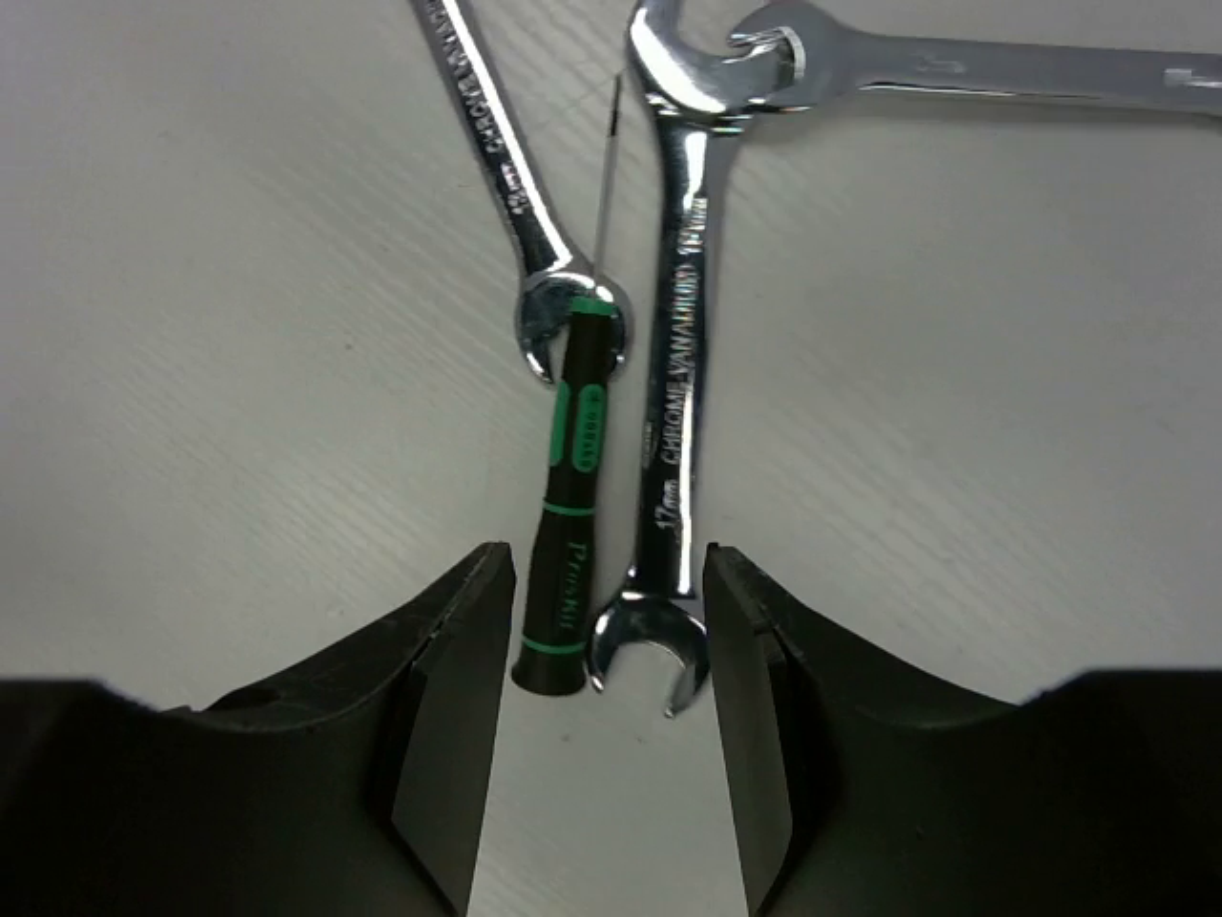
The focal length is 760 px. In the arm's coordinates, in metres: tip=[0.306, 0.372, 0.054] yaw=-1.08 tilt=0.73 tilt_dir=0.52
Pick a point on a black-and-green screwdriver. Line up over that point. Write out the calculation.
Black-and-green screwdriver: pixel (548, 667)
Where the gripper would land: (612, 515)
Error right in the image ≈ -0.016 m
Error up in the image ≈ -0.036 m
Image right, in the arm's axes = (cos(yaw), sin(yaw)) = (cos(-1.08), sin(-1.08)) = (0.471, -0.882)
Image up, in the arm's axes = (-sin(yaw), cos(yaw)) = (0.882, 0.471)
Move = error right * image right + error up * image up = -0.016 * (0.471, -0.882) + (-0.036) * (0.882, 0.471) = (-0.039, -0.003) m
Target = tip + move = (0.306, 0.372) + (-0.039, -0.003) = (0.267, 0.369) m
Length of the move = sqrt((-0.039)^2 + (-0.003)^2) = 0.039 m
Lined up before moving (within 0.02 m)? 0.039 >= 0.02, so no
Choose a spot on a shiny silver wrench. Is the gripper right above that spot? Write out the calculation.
Shiny silver wrench: pixel (837, 58)
Where the gripper would land: (612, 515)
Error right in the image ≈ 0.053 m
Error up in the image ≈ 0.108 m
Image right, in the arm's axes = (cos(yaw), sin(yaw)) = (cos(-1.08), sin(-1.08)) = (0.471, -0.882)
Image up, in the arm's axes = (-sin(yaw), cos(yaw)) = (0.882, 0.471)
Move = error right * image right + error up * image up = 0.053 * (0.471, -0.882) + 0.108 * (0.882, 0.471) = (0.120, 0.004) m
Target = tip + move = (0.306, 0.372) + (0.120, 0.004) = (0.426, 0.376) m
Length of the move = sqrt(0.120^2 + 0.004^2) = 0.120 m
Lined up (within 0.02 m)? 0.120 >= 0.02, so no
